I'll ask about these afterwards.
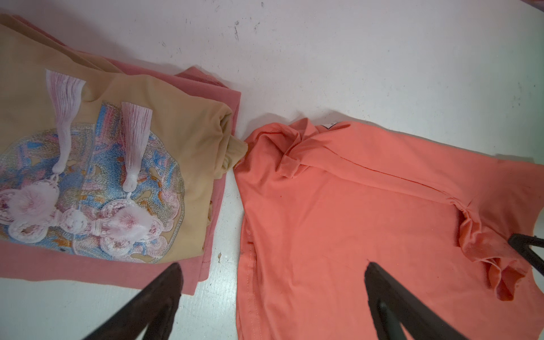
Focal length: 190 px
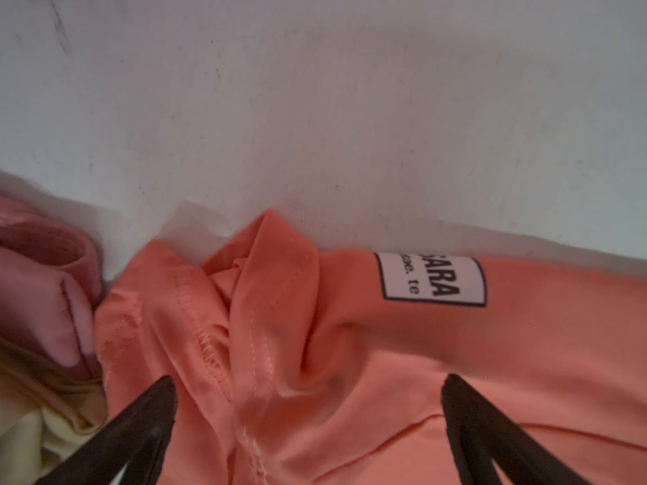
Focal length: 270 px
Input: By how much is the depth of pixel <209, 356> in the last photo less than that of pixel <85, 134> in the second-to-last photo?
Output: 5.0 centimeters
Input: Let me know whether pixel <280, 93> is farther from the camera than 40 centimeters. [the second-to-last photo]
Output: no
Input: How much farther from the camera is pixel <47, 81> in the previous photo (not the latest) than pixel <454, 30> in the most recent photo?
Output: 5.6 centimeters
